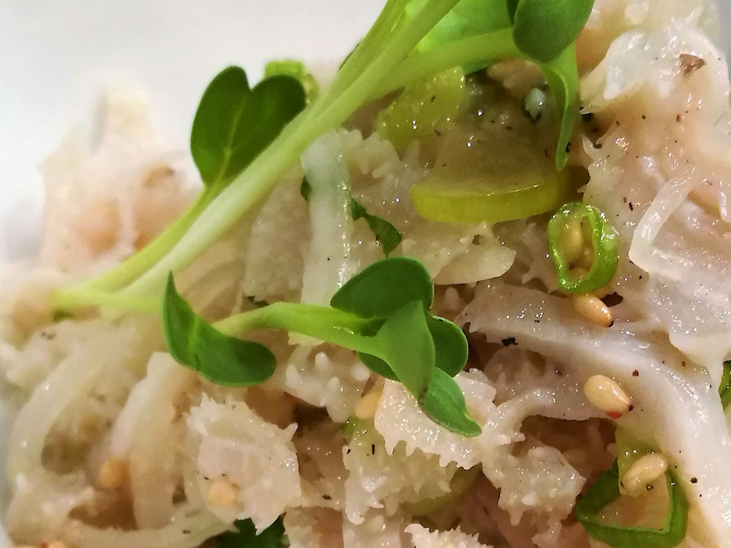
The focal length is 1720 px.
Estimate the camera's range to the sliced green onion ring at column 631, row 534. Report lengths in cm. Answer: 12.5
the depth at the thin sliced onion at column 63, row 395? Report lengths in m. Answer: 0.140
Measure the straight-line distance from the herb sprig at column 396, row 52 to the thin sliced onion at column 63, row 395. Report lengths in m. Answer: 0.039
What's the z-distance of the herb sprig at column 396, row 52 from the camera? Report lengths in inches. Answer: 5.0
